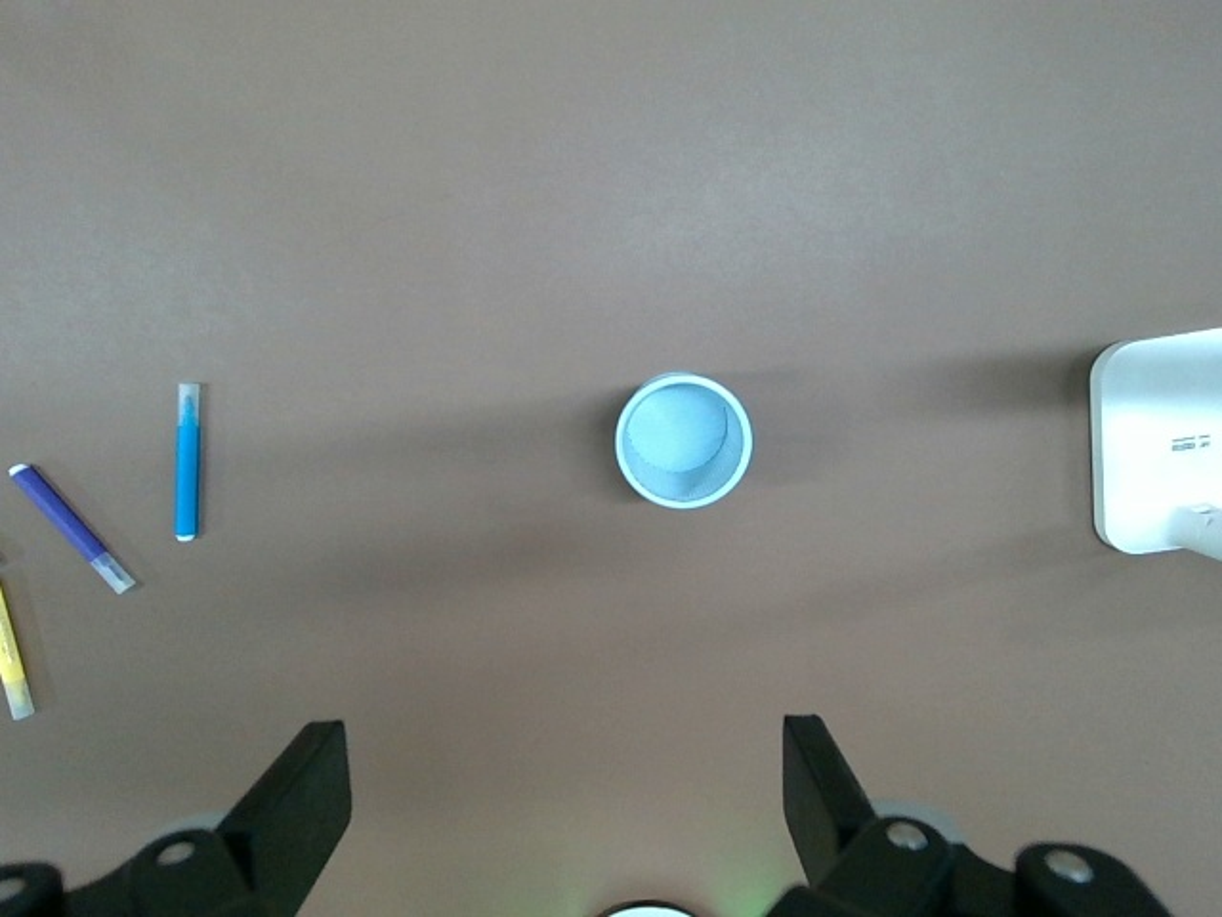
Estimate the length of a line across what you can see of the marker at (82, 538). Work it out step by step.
Actual size ≈ 13.1 cm
Endpoints: (18, 467), (127, 589)
Size in pixels = √((127 − 18)² + (589 − 467)²) = 164 px
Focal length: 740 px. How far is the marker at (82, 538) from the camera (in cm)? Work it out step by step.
Depth = focal length × actual size / size in pixels = 740 × 13.1 / 164 = 59.1 cm
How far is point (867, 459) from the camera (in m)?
0.588
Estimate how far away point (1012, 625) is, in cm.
61.2
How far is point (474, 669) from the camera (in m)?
0.637
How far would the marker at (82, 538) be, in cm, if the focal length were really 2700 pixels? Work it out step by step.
Depth = focal length × actual size / size in pixels = 2700 × 13.1 / 164 = 215.7 cm
